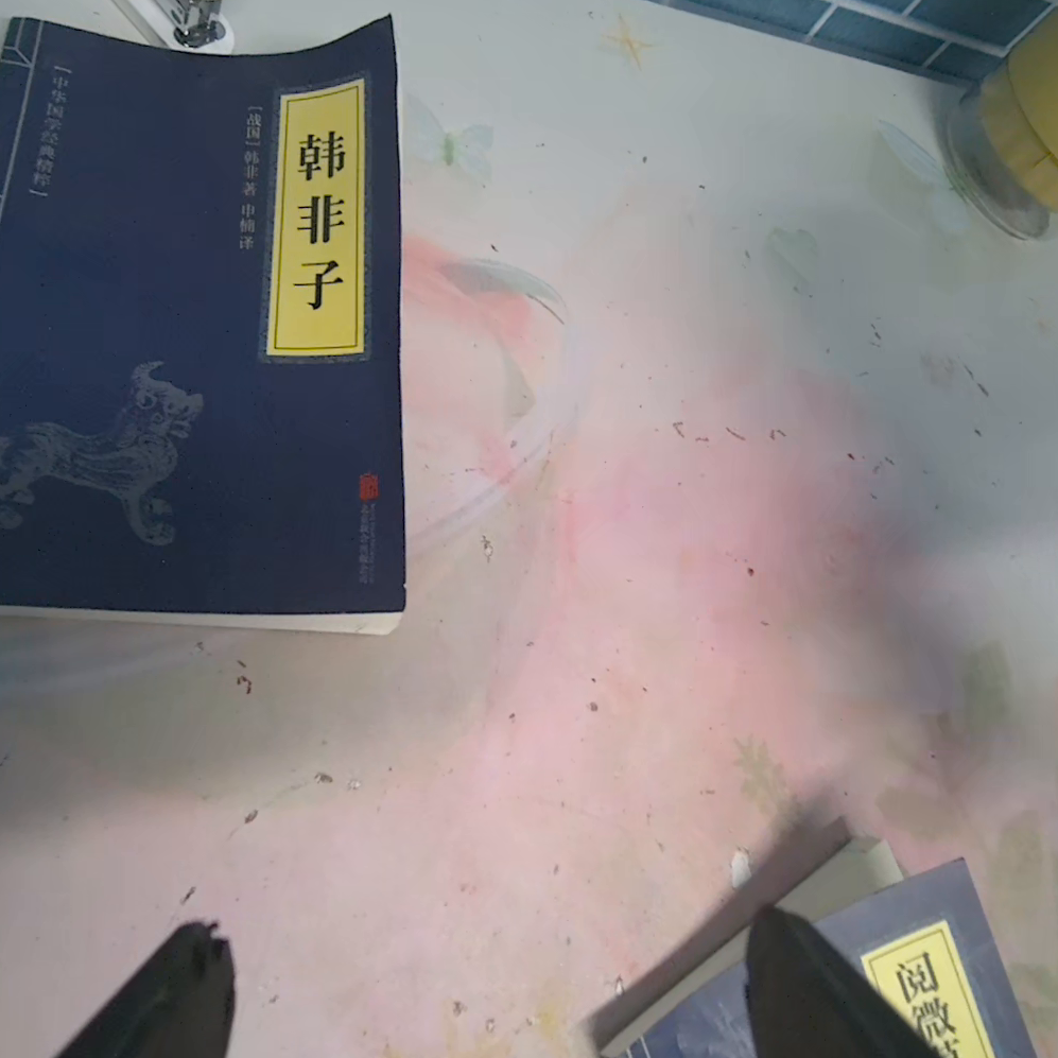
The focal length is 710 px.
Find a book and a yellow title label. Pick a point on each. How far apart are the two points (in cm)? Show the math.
Book: pixel (154, 454), depth ~ 20.0 cm
Yellow title label: pixel (316, 228), depth ~ 22.7 cm
Difference across the image ~ 8.0 cm
Depth difference = 22.7 - 20.0 = 2.7 cm
Total distance = sqrt(difference across the image**2 + depth difference**2) = sqrt(8.0**2 + 2.7**2) = 8.4 cm
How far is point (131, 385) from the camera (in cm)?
20.4
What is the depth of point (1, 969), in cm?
16.2
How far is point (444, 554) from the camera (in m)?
0.237
